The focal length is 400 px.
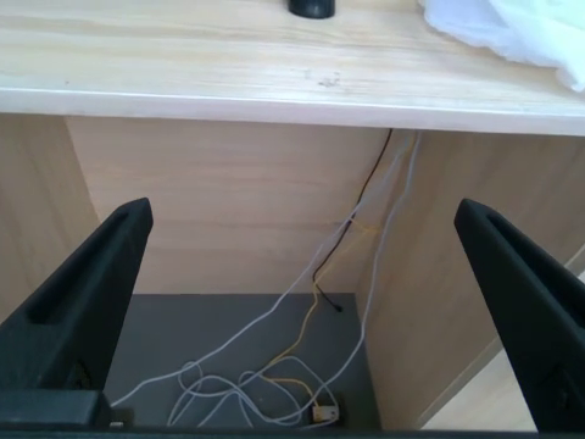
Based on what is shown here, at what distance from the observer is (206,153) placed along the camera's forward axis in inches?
32.98

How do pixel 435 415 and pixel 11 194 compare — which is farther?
pixel 435 415

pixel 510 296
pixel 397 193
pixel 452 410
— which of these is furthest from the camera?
pixel 397 193

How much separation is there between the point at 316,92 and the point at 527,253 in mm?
242

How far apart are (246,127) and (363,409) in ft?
2.510

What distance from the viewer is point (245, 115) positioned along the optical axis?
1.021 feet

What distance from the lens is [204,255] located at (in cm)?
107.3

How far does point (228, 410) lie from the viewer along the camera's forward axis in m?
0.992

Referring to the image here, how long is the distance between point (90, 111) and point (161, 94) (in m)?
0.056

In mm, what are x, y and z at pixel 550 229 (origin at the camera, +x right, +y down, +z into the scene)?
(320, 13, 515)

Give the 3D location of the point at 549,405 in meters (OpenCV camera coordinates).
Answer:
(0.056, 0.041, 0.090)

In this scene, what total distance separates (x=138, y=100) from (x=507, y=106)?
29.4 cm

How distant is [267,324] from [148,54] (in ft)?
3.017

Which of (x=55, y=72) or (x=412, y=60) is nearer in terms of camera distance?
(x=55, y=72)

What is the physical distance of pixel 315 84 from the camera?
0.326 meters

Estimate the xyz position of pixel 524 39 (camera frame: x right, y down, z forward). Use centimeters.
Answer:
(19.9, -15.5, 35.7)

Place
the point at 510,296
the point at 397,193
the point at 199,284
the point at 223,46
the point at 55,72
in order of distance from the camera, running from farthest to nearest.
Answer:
the point at 199,284, the point at 397,193, the point at 223,46, the point at 55,72, the point at 510,296

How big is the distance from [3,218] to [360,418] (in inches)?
35.71

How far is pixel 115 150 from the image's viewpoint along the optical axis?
0.813 m

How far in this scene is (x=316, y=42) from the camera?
1.220 ft

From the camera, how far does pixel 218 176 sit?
886 millimetres

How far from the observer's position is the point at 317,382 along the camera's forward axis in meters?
1.059

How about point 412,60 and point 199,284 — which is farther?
point 199,284
